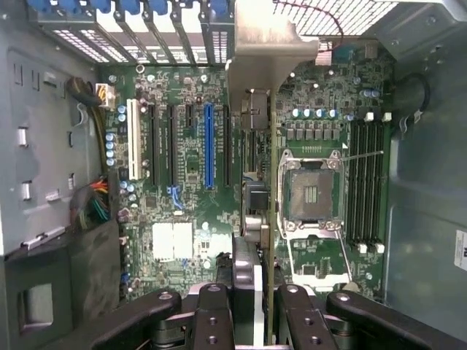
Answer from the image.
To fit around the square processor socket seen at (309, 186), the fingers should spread 5 cm.
